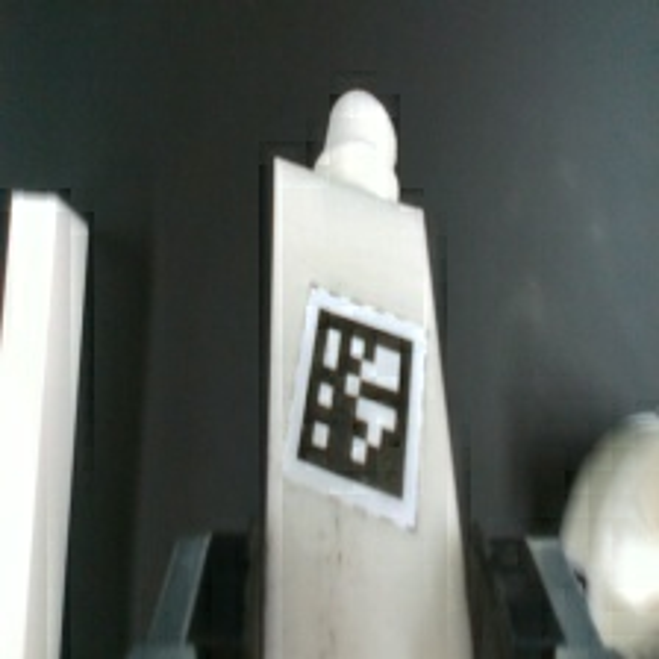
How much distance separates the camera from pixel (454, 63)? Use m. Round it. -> 0.26 m
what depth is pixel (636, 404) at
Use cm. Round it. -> 25 cm
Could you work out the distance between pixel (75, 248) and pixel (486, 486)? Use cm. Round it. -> 22 cm
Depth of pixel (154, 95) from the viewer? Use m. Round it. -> 0.25 m
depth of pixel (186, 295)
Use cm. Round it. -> 24 cm
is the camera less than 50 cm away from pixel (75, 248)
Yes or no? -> yes
